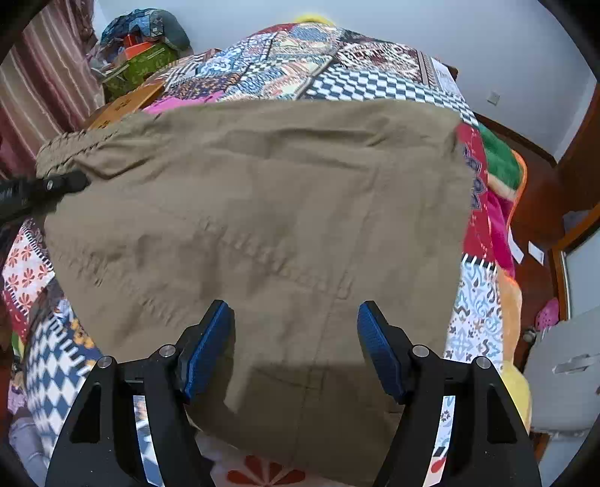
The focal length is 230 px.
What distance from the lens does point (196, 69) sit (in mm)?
477

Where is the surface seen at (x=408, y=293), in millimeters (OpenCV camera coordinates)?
(67, 26, 121)

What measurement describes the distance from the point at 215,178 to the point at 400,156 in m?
0.143

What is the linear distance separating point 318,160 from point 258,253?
82mm

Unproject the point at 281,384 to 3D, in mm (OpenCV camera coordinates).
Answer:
(-6, 68, 101)

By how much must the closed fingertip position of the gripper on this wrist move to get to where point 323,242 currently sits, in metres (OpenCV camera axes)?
(0.016, -0.040, 0.006)

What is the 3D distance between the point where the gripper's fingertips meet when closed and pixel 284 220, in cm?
5.5

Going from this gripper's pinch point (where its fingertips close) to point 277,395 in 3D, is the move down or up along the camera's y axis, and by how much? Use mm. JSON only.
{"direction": "down", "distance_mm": 37}

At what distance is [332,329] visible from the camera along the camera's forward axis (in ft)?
0.374

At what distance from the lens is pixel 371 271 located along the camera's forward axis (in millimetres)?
127

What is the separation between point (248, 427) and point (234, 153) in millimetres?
181

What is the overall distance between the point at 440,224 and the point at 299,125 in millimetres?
131

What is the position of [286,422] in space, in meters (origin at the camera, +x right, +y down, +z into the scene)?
(-0.003, 0.088, 0.092)

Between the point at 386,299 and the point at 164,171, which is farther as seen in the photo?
the point at 164,171

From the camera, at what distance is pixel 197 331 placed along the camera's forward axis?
3.18 inches

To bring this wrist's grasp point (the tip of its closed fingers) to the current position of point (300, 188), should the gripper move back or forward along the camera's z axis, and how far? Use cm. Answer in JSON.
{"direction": "forward", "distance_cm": 2.1}

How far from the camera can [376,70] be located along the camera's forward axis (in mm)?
290

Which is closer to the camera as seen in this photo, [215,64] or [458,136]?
[458,136]

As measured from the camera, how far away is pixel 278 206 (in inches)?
5.66

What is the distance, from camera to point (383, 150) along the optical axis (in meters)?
0.163

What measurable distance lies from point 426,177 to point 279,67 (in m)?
0.290

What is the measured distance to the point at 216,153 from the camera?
163mm

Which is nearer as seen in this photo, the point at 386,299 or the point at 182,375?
the point at 182,375

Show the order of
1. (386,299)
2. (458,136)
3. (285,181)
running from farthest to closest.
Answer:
(458,136) > (285,181) > (386,299)

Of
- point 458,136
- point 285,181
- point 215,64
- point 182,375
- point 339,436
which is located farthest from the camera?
point 215,64

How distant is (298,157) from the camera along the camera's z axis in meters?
0.162

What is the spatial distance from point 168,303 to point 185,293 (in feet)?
0.042
